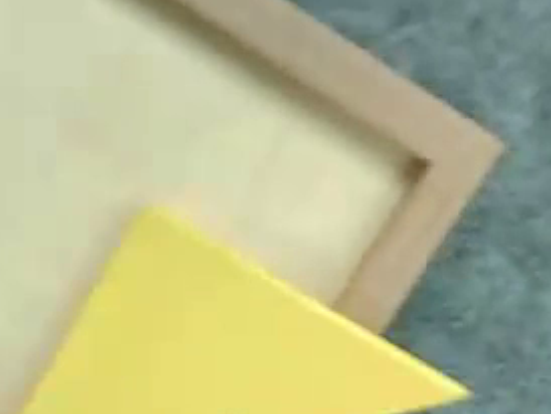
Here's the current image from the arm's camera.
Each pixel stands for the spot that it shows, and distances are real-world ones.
From the point at [527, 268] to the point at [334, 101] it is 50 mm.
The range from the camera to the point at [105, 392] is 164 mm.
From the point at [87, 322] to the point at [121, 87] it is 44 mm.
The camera sees the point at [29, 354] at a depth of 172 mm.
Seen from the camera, the point at [121, 87] lies at a depth of 172 mm.
